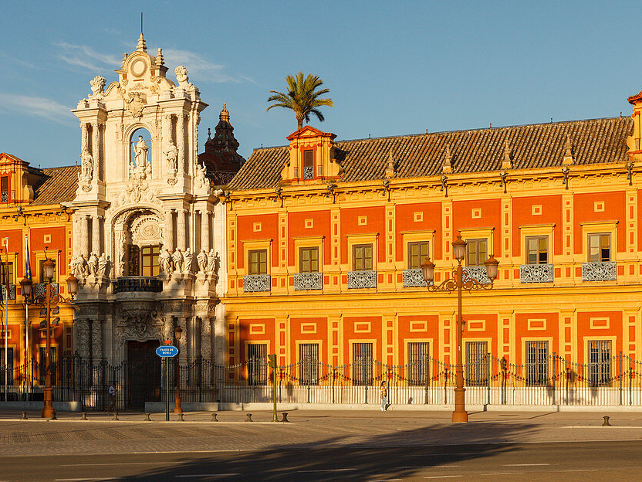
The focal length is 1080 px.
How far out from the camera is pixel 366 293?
4689cm

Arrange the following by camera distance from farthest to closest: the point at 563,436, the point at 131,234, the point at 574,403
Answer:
the point at 131,234, the point at 574,403, the point at 563,436

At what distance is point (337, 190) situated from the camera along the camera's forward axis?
47.6m

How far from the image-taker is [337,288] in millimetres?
47696

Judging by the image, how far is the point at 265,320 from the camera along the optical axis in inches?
1916

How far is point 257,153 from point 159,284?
8.38 m

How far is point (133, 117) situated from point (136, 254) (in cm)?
650

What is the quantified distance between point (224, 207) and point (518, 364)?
1525cm

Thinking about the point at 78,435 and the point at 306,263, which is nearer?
the point at 78,435

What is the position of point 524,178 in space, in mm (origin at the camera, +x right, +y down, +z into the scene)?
(8380, -2560, 44511)

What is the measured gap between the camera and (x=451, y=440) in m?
28.6

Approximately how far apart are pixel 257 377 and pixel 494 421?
15.5m

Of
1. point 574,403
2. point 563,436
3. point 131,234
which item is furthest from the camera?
point 131,234

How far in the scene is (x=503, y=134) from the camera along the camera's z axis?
47.9 m

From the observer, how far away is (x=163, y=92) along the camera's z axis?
164 feet

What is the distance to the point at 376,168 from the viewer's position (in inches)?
1910

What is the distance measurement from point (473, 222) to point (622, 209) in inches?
239

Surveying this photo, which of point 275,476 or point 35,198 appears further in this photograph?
point 35,198

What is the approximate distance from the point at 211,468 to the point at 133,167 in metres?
30.5

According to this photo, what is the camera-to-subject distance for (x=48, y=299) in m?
39.2

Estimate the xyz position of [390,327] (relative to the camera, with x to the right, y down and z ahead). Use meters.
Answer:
(2.98, 3.75, 46.59)

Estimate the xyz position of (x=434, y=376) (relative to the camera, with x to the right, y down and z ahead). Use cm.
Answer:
(475, 570, 4539)

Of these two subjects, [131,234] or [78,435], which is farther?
[131,234]
